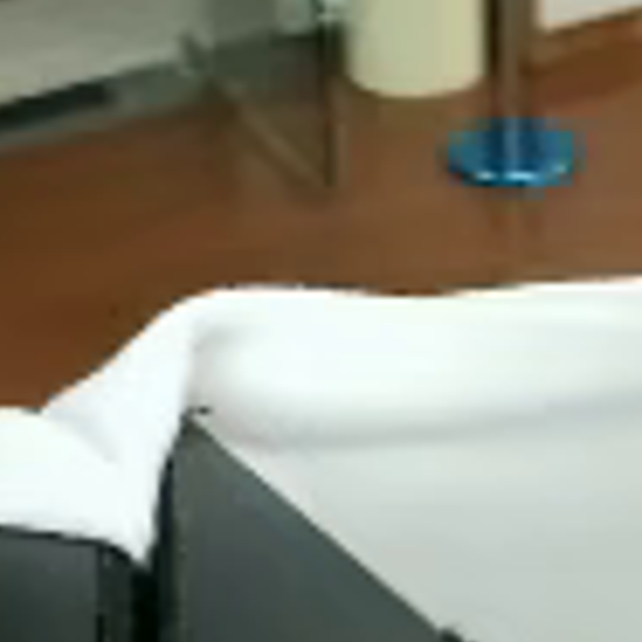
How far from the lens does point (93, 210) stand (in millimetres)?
1455

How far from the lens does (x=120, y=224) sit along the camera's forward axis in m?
1.435

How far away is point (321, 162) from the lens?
1467 mm

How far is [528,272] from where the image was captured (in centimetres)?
134.0

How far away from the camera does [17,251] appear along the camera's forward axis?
1.405 m

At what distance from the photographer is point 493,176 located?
1.459 m
